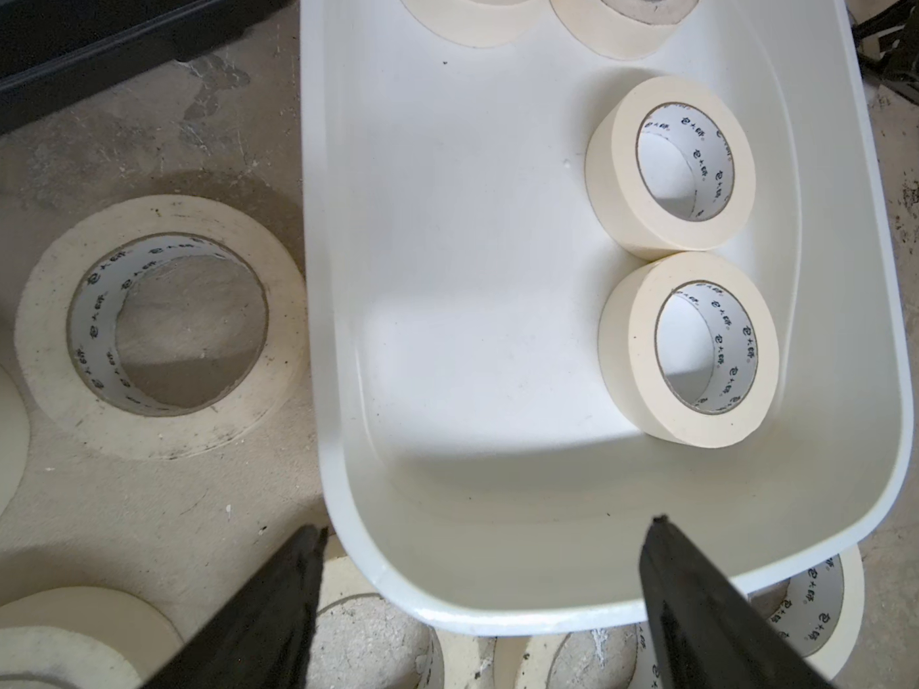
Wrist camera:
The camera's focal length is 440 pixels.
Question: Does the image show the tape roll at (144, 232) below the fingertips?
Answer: no

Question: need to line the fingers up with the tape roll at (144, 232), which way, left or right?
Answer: left

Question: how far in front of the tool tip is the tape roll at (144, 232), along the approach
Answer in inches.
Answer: 5.3

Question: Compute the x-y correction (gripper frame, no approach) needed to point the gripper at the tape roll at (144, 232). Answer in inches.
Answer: left: 6.4, up: 0.8

